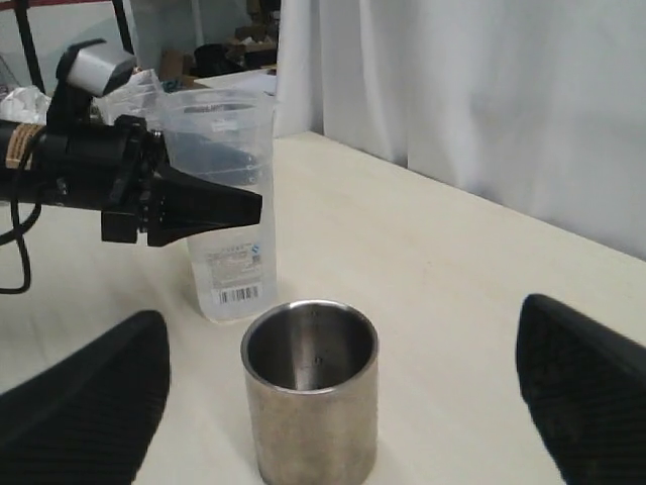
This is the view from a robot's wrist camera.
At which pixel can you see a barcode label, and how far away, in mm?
(234, 274), 373 mm
